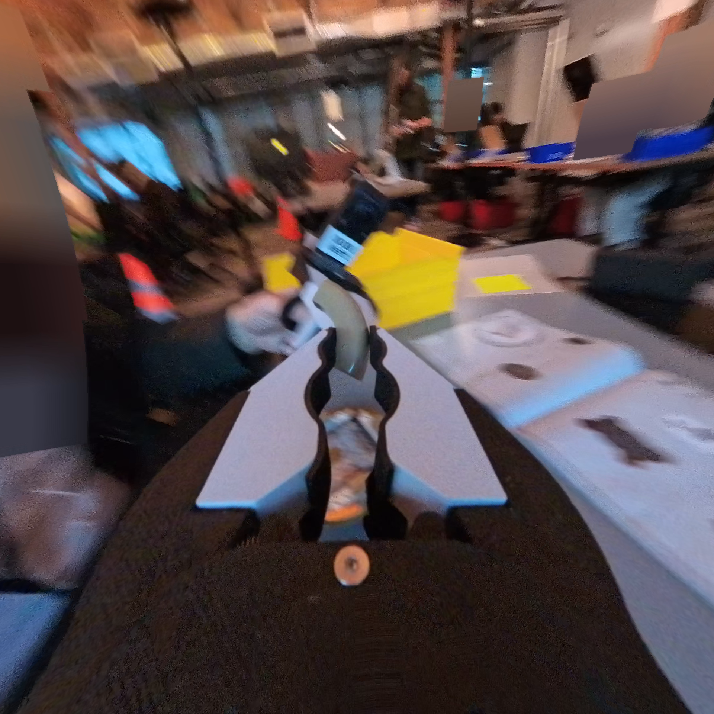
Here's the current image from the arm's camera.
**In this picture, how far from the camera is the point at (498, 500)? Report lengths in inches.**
The depth is 2.5 inches.

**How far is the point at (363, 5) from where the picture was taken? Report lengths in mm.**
It's about 4750 millimetres away.

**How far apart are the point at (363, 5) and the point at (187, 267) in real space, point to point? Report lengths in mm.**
Around 5182 millimetres, point to point.

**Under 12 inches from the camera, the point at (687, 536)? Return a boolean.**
true

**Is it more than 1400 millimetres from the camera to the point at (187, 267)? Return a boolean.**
true

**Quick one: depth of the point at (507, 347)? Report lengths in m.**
I'd say 0.386 metres.

